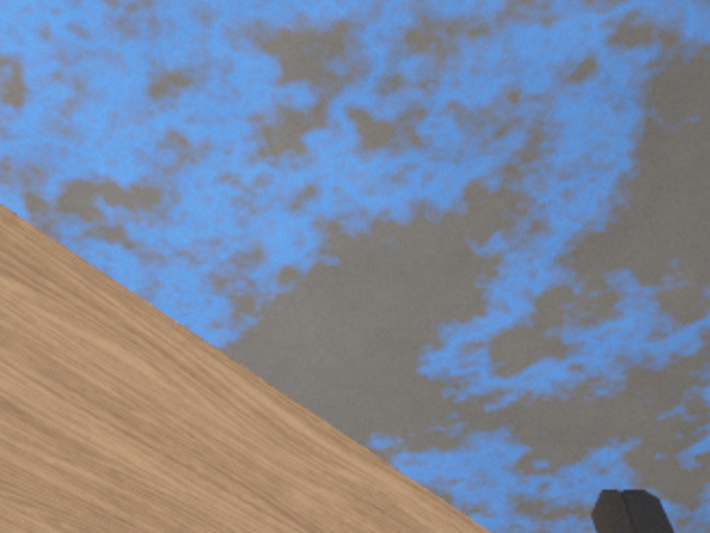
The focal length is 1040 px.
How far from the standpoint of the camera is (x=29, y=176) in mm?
360

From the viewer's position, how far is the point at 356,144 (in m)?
0.36

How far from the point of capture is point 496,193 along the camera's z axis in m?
0.38

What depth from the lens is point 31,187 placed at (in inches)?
14.31

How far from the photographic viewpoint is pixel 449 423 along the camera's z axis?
1.565 feet

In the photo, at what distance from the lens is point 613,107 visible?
362 millimetres

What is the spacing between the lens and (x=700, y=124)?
371 millimetres
